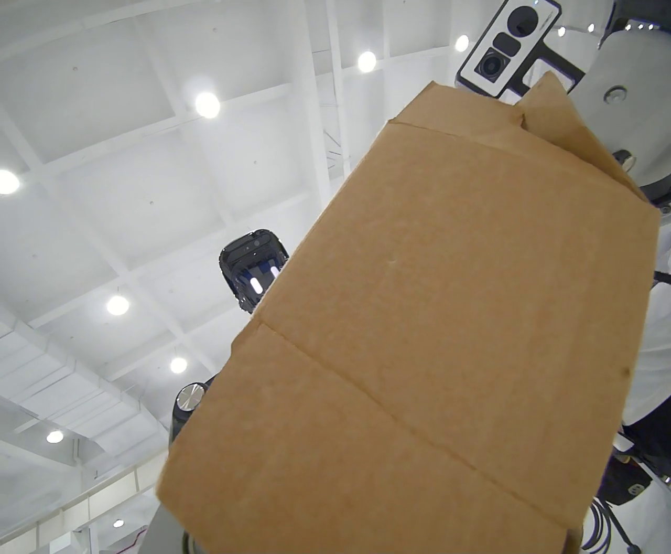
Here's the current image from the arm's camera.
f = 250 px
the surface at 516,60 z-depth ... 0.140 metres.
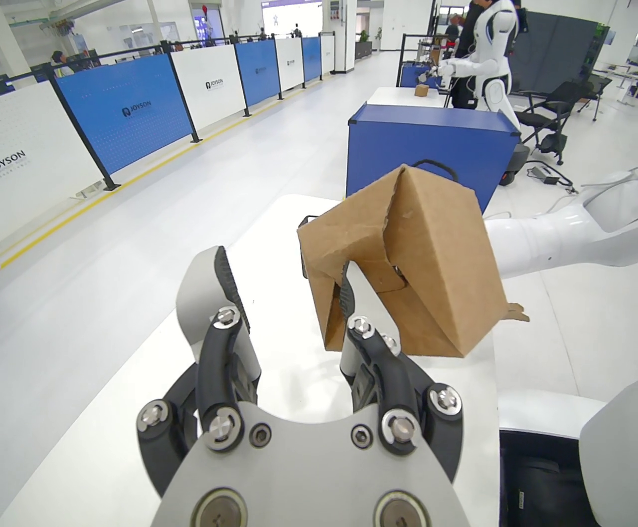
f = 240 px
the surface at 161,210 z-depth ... 2.131 metres.
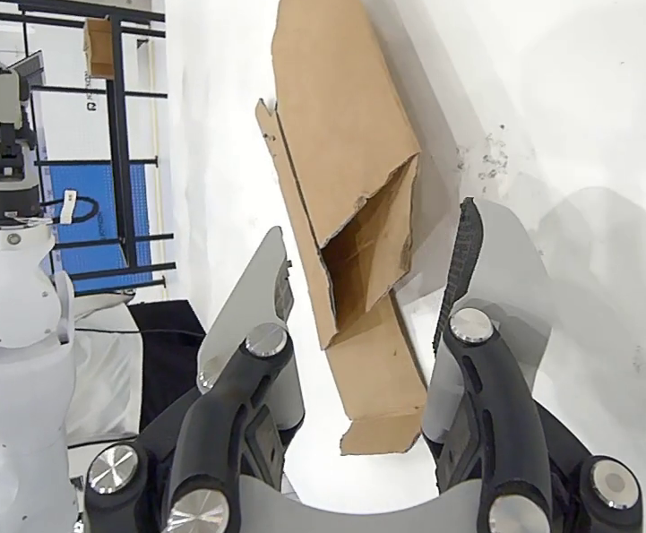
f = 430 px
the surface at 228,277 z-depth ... 0.443 metres.
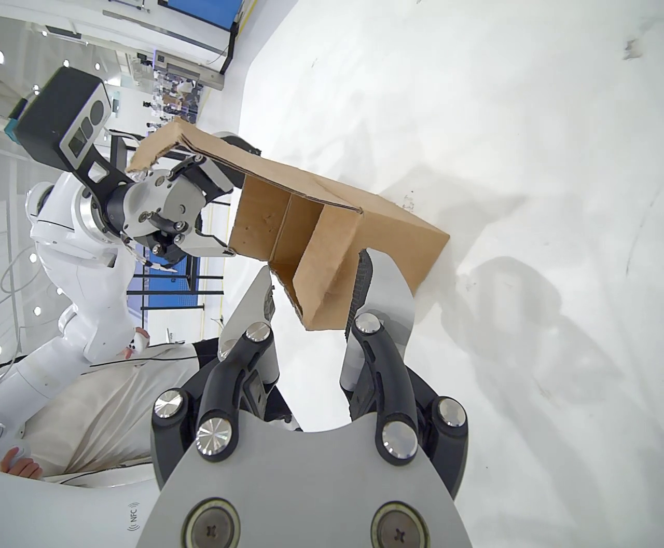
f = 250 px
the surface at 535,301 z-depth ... 0.114 metres.
